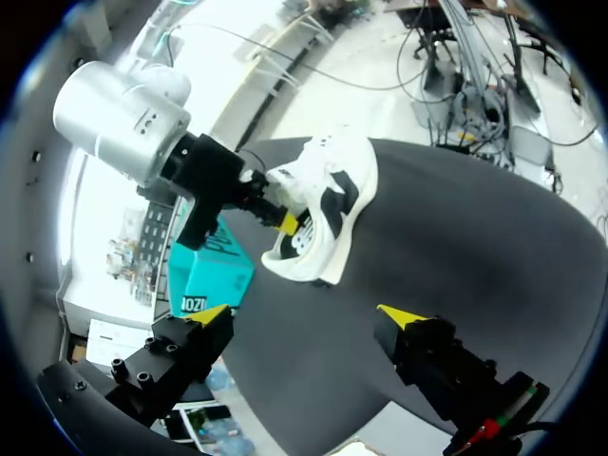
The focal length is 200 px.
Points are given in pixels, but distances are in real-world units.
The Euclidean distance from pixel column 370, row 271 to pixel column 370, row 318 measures 7 centimetres.
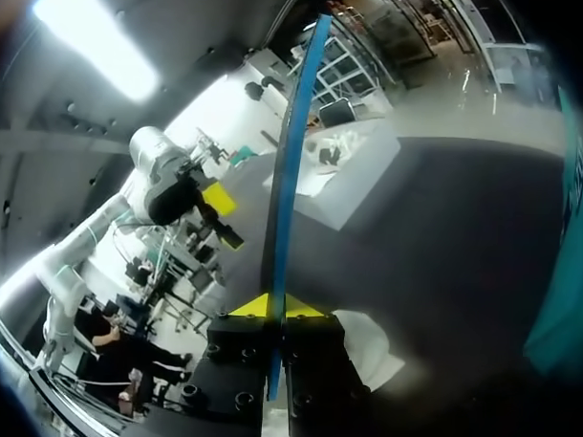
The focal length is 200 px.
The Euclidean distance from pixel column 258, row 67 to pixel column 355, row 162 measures 515 centimetres.
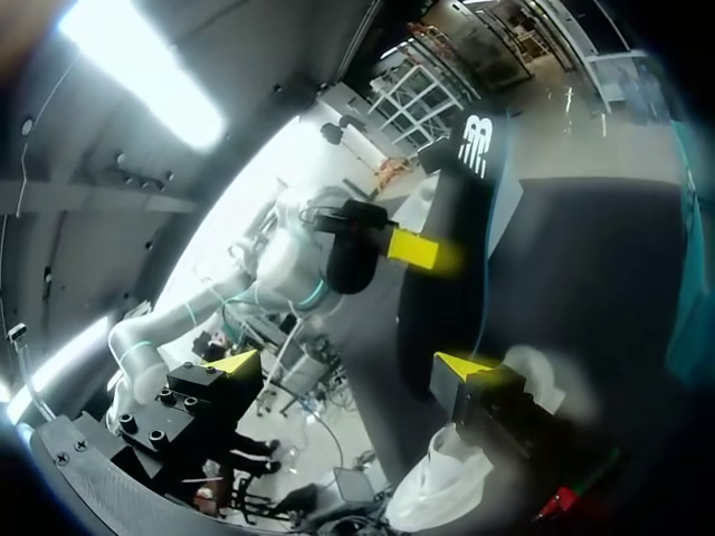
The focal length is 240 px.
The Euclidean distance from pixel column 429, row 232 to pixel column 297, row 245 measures 25 centimetres.
